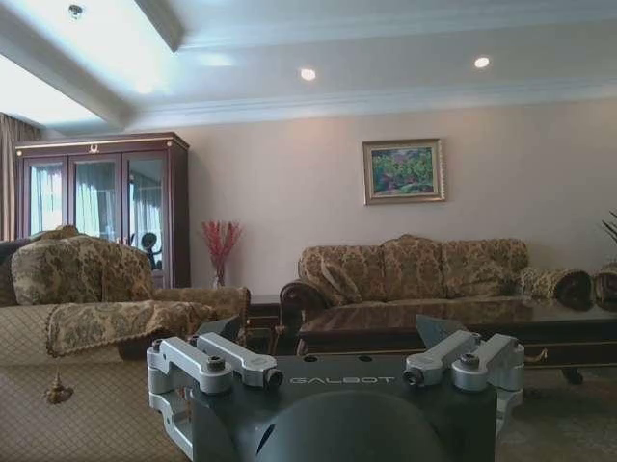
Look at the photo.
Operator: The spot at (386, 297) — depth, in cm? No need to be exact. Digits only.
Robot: 321
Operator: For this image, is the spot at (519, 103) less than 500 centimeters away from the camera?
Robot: Yes
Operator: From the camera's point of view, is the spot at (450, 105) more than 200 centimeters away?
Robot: Yes
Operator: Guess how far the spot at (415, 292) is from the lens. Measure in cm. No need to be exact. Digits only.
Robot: 320
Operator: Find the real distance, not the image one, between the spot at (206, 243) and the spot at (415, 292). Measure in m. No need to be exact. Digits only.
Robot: 1.99
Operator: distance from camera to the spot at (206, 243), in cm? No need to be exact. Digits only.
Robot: 367
